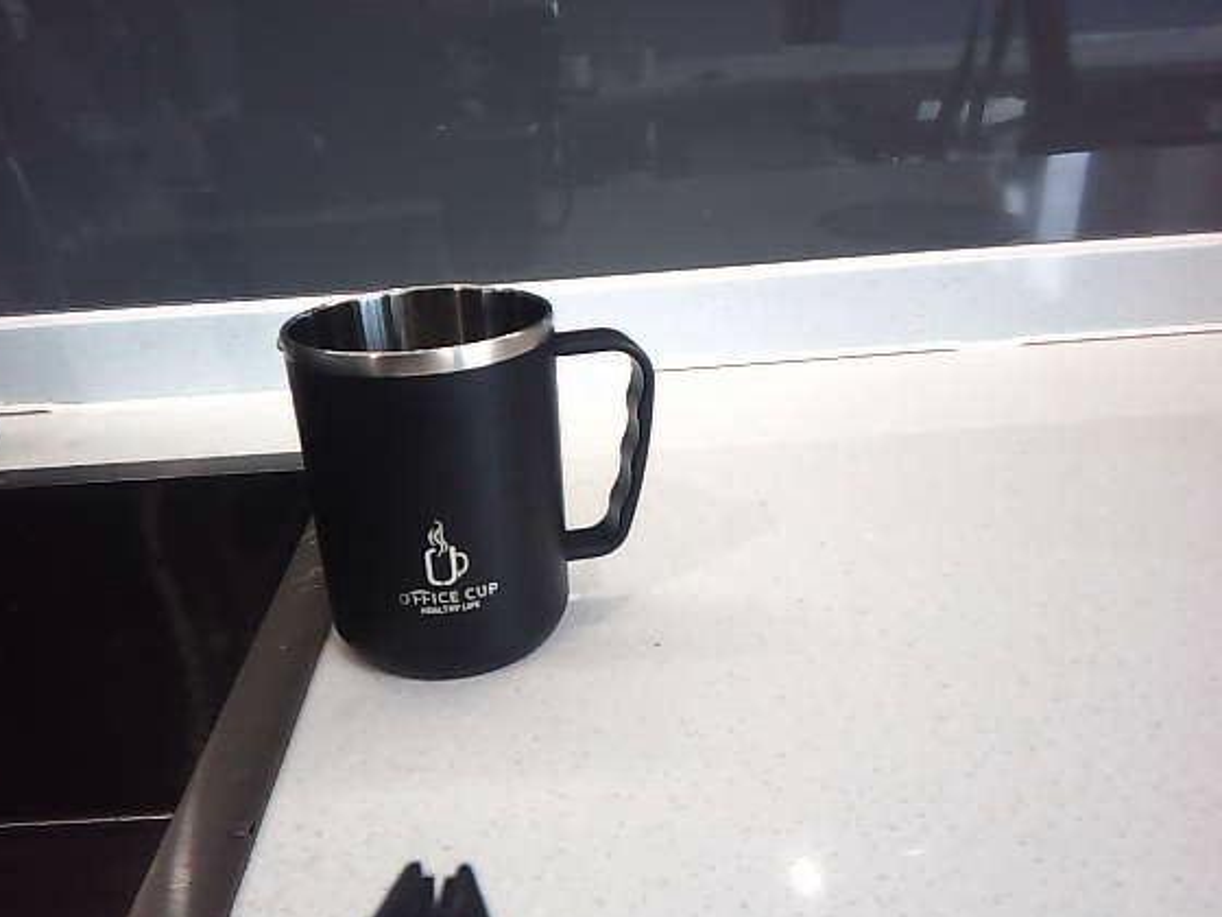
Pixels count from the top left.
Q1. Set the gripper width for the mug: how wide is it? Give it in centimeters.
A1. 11.3 centimeters

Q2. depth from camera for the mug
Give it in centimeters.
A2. 27.5 centimeters

